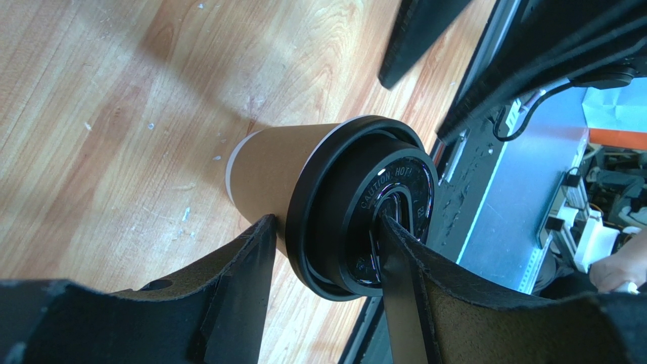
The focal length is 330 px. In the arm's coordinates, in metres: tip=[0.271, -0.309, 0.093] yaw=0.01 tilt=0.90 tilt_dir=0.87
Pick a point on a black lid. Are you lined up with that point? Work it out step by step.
Black lid: pixel (367, 177)
Spot straight below the gripper: (326, 226)
Offset right in the picture ≈ 0.003 m
Offset up in the picture ≈ 0.026 m
Picture right, in the arm's axes = (cos(yaw), sin(yaw)) = (cos(0.01), sin(0.01)) = (1.000, 0.010)
Picture up, in the arm's axes = (-sin(yaw), cos(yaw)) = (-0.010, 1.000)
Move = offset right × picture right + offset up × picture up = 0.003 × (1.000, 0.010) + 0.026 × (-0.010, 1.000) = (0.003, 0.026) m
Target = tip + move = (0.271, -0.309) + (0.003, 0.026) = (0.274, -0.283) m
Distance to move = √(0.003² + 0.026²) = 0.026 m
Lined up (within 0.02 m)? 0.026 ≥ 0.02, so no
